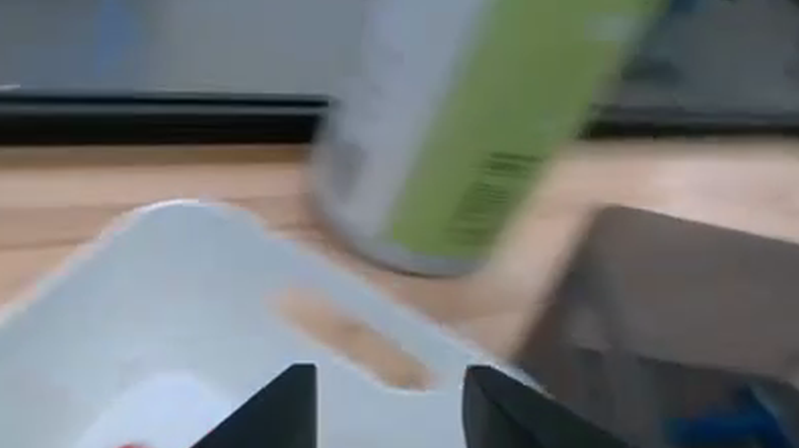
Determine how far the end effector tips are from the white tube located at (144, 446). 140 mm
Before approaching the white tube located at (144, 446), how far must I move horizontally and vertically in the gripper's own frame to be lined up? left 75 mm; down 72 mm
